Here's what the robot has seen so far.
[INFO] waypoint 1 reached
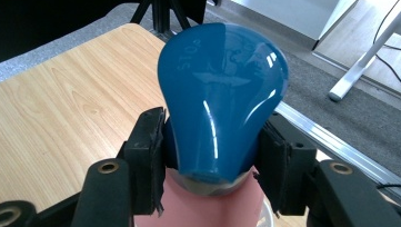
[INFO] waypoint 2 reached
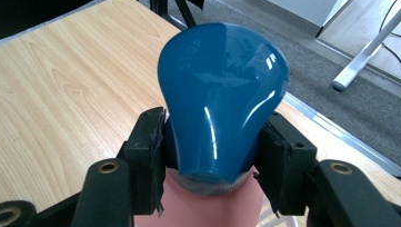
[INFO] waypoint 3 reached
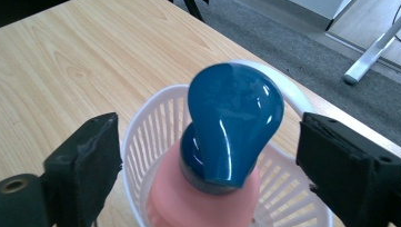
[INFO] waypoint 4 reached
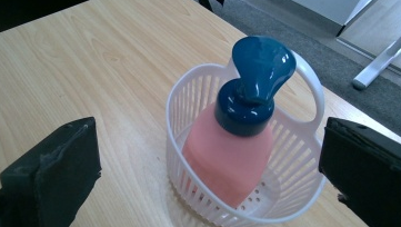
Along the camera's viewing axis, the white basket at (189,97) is 233 millimeters out.
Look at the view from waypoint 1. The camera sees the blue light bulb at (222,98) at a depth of 74 millimeters.
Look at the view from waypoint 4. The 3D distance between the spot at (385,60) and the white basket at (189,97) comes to 1452 millimeters.
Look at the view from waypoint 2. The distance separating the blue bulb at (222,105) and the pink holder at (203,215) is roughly 42 millimeters.
